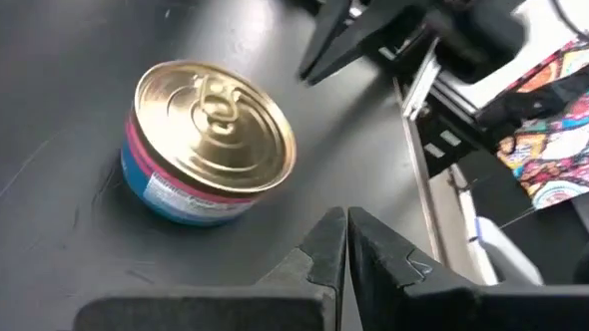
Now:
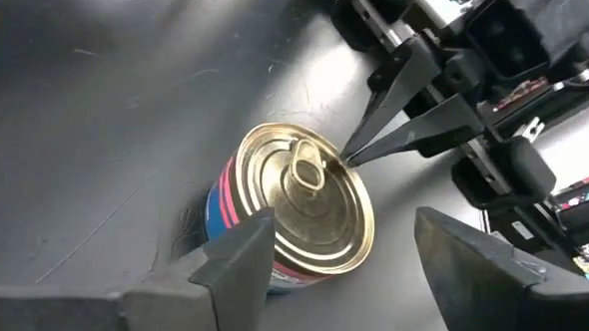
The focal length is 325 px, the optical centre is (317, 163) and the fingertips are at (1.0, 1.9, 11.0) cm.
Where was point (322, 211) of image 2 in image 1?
[241, 140]
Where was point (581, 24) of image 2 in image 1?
out of view
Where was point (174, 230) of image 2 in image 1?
[96, 186]
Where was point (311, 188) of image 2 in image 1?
[225, 121]
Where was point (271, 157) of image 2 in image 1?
[176, 95]
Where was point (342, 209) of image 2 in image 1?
[260, 135]
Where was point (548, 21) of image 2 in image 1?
out of view
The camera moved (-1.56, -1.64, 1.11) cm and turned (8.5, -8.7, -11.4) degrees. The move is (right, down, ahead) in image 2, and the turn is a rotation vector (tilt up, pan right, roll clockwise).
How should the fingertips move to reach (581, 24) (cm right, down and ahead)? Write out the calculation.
In image 1: out of view, so can't triangulate
Depth by eye ≈ 15.3 cm
Right of the camera ≈ 12.6 cm
Down from the camera ≈ -6.7 cm
Offset = (right, down, depth) - fingertips = (12.6, -6.7, 15.3) - (1.0, 1.9, 11.0) = (11.6, -8.6, 4.3) cm
Is that point where the fingertips would close? no
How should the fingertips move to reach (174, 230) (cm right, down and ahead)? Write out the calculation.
In image 1: (96, 186)
Lens distortion: small
Without the rotation = (96, 186) rotated by (-8.5, 8.7, 11.4) degrees = (155, 194)
Shift in y = 194 - 230 = -36 px
Pixels from centre = 194 - 163 = 31 px
Depth = (focal length * move down - pixels from centre * move ahead) / shift = (325 * (-1.64) - 31 * 1.11) / (-36) = (-533 - 34.41) / (-36) = -567.41 / (-36) = 15.8 cm
Right of the camera = (x - centre x) * depth / focal length = (174 - 317) * 15.8 / 325 = -7.0 cm
Down from the camera = (y - centre y) * depth / focal length = (230 - 163) * 15.8 / 325 = 3.3 cm
Offset = (right, down, depth) - fingertips = (-7.0, 3.3, 15.8) - (1.0, 1.9, 11.0) = (-8.0, 1.4, 4.8) cm
Is that point where the fingertips would close? no
